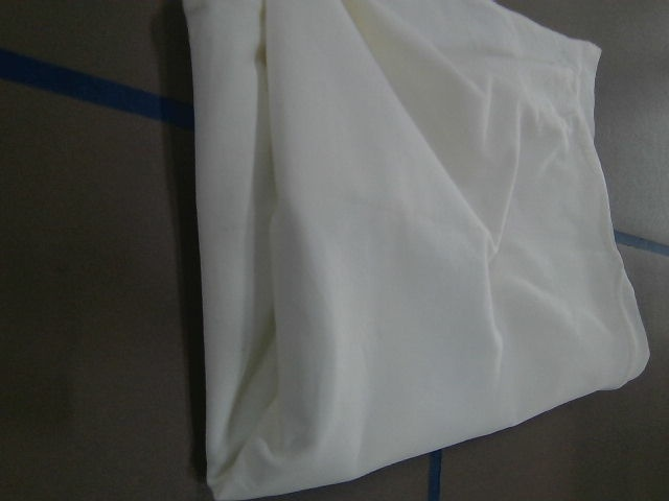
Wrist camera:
The surface at (376, 49) has a depth from the camera of 25 centimeters.
The surface at (267, 210) is at a depth of 21 centimeters.
Of the two, the surface at (501, 21) and the surface at (425, 325), the one nearest the camera is the surface at (425, 325).
In camera coordinates, the surface at (607, 218) has a depth of 39 centimeters.
